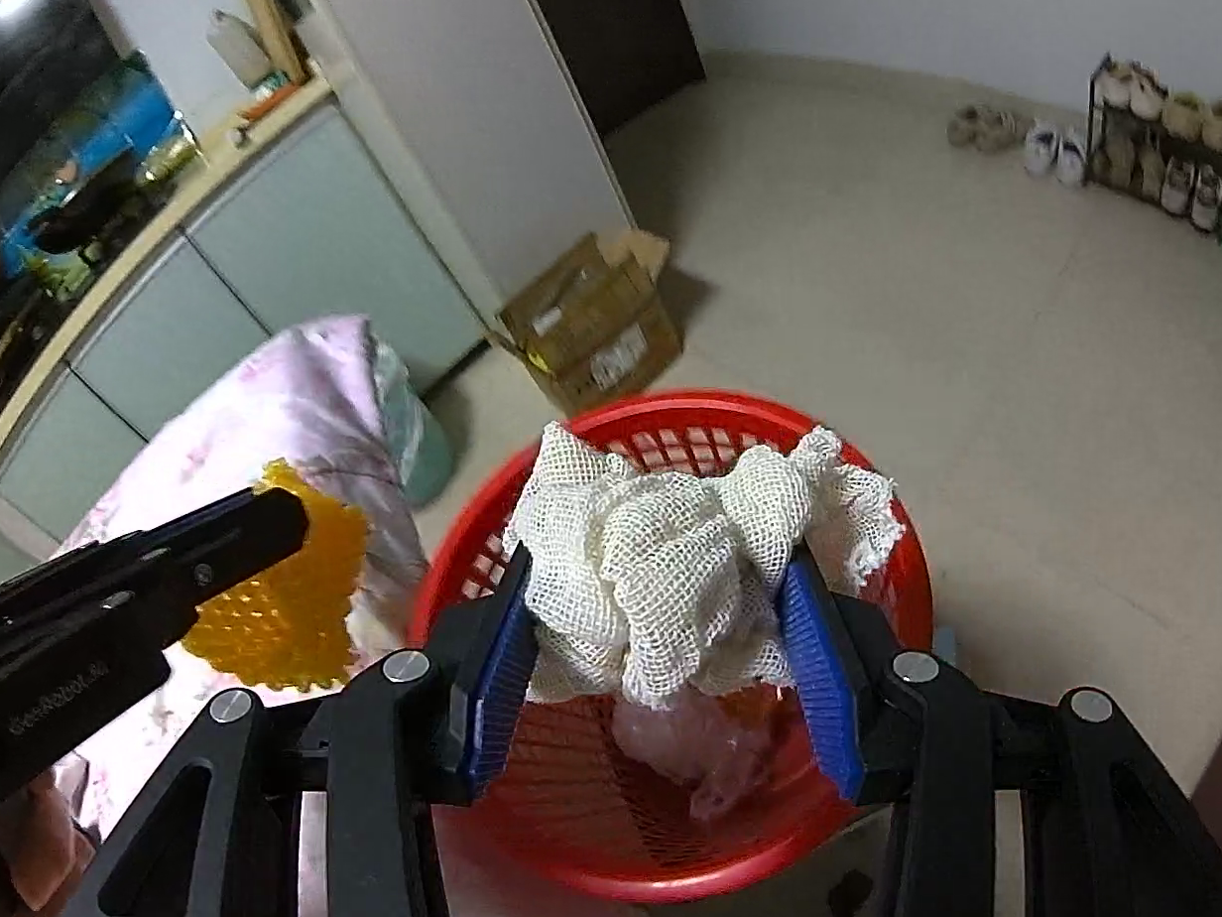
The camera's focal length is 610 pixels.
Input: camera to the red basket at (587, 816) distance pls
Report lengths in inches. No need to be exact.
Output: 9 inches
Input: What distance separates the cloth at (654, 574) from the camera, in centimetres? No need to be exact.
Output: 9 centimetres
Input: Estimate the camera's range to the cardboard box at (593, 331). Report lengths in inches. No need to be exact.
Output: 42 inches
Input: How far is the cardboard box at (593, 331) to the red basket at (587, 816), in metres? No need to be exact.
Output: 0.91 metres
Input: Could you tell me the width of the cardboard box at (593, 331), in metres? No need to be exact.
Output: 0.30 metres
